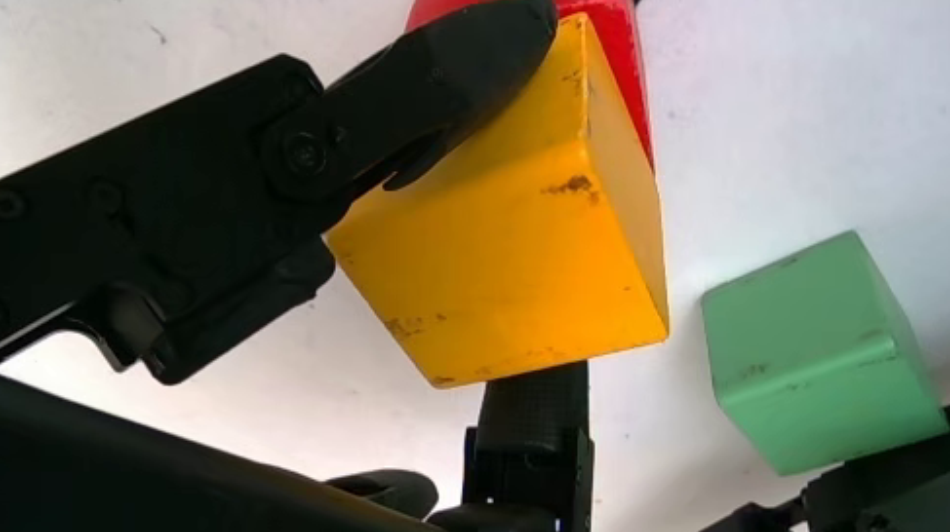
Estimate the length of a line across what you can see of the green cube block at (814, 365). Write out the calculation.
Actual size: about 6.6 cm
Edges: (775, 261), (851, 459)
Apparent size = sqrt((851 - 775)^2 + (459 - 261)^2) = 212 px
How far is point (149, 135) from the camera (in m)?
0.082
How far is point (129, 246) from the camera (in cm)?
8.1
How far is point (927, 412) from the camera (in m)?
0.216
